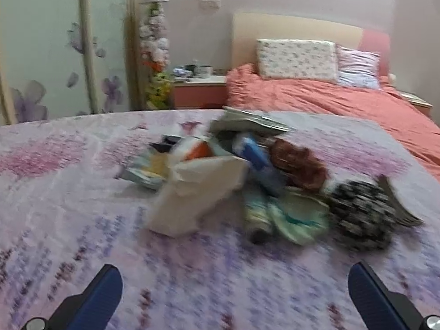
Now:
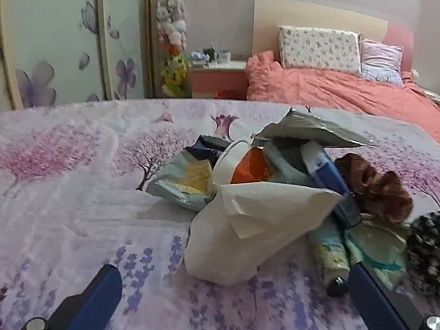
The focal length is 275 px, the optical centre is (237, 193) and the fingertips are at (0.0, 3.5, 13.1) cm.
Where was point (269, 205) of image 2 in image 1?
[197, 172]
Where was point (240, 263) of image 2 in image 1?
[180, 216]
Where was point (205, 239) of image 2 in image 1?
[158, 203]
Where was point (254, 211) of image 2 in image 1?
[188, 177]
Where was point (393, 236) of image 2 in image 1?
[317, 203]
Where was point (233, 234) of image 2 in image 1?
[176, 196]
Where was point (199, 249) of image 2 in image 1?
[154, 210]
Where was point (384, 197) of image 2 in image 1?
[300, 168]
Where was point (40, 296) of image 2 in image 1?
[38, 251]
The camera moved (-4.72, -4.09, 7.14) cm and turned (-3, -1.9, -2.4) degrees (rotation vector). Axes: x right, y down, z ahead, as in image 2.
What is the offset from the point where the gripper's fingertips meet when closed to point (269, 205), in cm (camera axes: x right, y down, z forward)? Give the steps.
Match in image 1: (197, 172)
Lens distortion: small
Corrected for the turn = (197, 172) rotated by (3, 1.9, 2.4) degrees = (207, 156)
Parallax in x = 207 - 269 = -62 px
Pixels from centre = 207 - 237 = -30 px
Depth = (focal length · move right - pixels from centre · move ahead) / parallax = (275 · (-4.72) - (-30) · 7.14) / (-62) = (-1298 - (-214.2)) / (-62) = -1083.8 / (-62) = 17.5 cm
Right of the camera = (x - centre x) · depth / focal length = (269 - 237) · 17.5 / 275 = 2.0 cm
Down from the camera = (y - centre y) · depth / focal length = (205 - 193) · 17.5 / 275 = 0.8 cm
Offset = (right, down, depth) - fingertips = (2.0, 0.8, 17.5) - (0.0, 3.5, 13.1) = (2.0, -2.7, 4.4) cm
Between the fingers? no
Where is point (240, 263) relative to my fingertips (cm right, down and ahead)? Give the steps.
Match in image 1: (180, 216)
Lens distortion: small
Corrected for the turn = (180, 216) rotated by (3, 1.9, 2.4) degrees = (189, 199)
Parallax in y = 199 - 263 = -64 px
Pixels from centre = 199 - 193 = 6 px
Depth = (focal length · move down - pixels from centre · move ahead) / parallax = (275 · (-4.09) - 6 · 7.14) / (-64) = (-1124.75 - 42.84) / (-64) = -1167.59 / (-64) = 18.2 cm
Right of the camera = (x - centre x) · depth / focal length = (240 - 237) · 18.2 / 275 = 0.2 cm
Down from the camera = (y - centre y) · depth / focal length = (263 - 193) · 18.2 / 275 = 4.6 cm
Offset = (right, down, depth) - fingertips = (0.2, 4.6, 18.2) - (0.0, 3.5, 13.1) = (0.2, 1.1, 5.1) cm
Between the fingers? no
